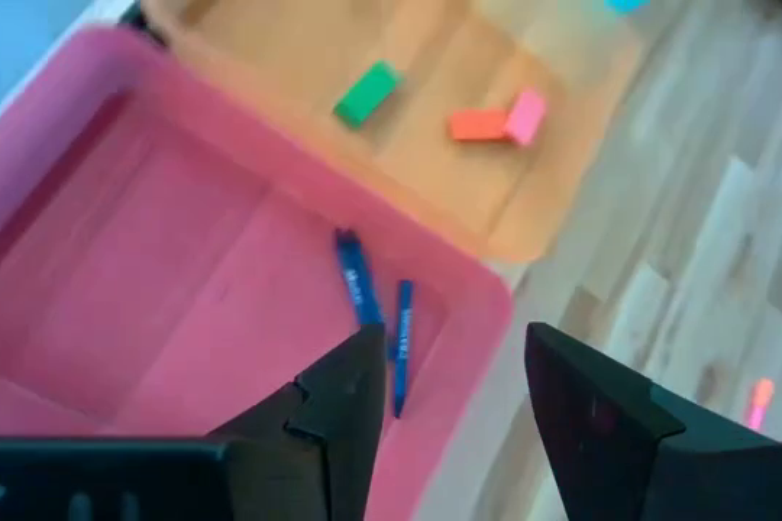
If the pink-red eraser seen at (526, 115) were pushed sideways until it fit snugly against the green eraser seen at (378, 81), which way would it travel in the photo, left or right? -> Left
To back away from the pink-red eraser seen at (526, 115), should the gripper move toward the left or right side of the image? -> Left
